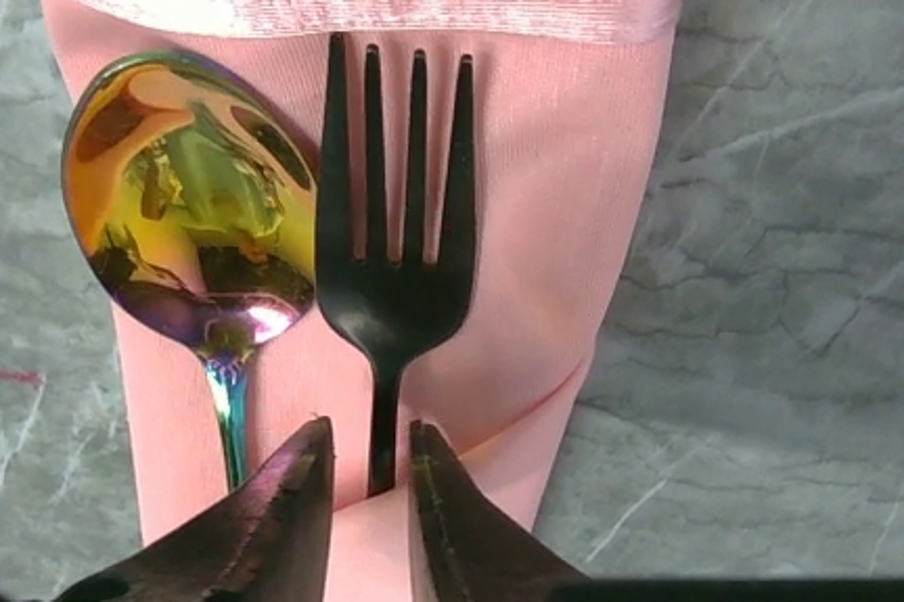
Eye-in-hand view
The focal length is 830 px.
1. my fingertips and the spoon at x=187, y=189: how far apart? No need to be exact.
6 cm
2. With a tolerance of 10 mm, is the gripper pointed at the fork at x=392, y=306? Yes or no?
No
